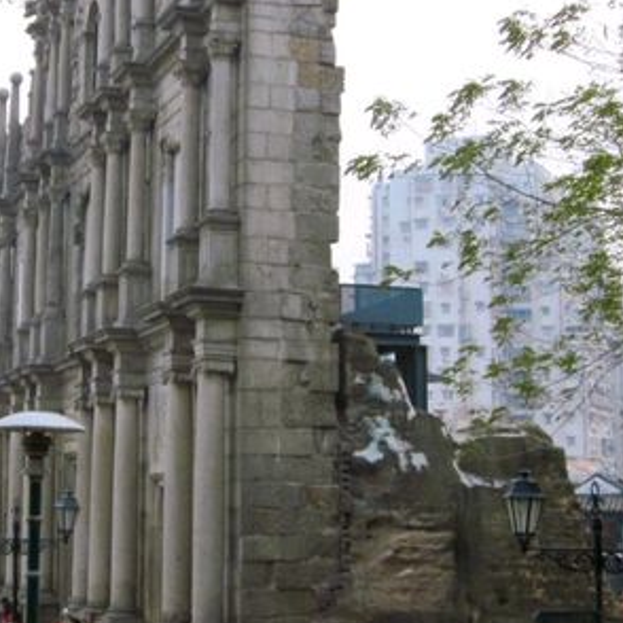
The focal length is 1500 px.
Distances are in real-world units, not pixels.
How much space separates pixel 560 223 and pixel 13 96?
28.4 metres

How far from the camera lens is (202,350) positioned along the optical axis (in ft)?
76.3

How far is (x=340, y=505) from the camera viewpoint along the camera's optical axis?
23.4m

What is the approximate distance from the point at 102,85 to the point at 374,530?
11.3 metres

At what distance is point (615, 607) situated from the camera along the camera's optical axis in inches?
883

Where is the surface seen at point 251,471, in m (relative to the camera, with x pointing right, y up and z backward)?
(-0.93, -2.45, -23.05)

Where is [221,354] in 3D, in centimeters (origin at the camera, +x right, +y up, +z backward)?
(-140, -67, -2325)

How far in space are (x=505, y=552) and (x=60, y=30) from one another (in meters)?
19.5

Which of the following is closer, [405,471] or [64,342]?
[405,471]

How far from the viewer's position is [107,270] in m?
29.2

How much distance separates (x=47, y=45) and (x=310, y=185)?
52.4ft

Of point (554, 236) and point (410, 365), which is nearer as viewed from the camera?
point (554, 236)

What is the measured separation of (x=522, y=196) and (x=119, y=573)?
1470 centimetres

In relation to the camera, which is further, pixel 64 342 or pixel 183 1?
pixel 64 342

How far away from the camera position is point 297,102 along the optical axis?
951 inches

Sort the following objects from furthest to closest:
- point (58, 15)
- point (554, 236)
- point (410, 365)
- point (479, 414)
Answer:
point (58, 15)
point (410, 365)
point (479, 414)
point (554, 236)

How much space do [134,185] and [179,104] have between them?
7.52 feet

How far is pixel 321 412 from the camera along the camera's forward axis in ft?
77.7

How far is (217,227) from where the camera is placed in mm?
23593

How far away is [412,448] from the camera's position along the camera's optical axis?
78.9 feet

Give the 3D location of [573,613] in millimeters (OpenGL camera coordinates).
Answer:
(2436, -2823, -14341)

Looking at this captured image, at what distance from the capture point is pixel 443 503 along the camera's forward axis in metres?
23.7

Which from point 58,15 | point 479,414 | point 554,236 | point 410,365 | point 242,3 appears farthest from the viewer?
point 58,15
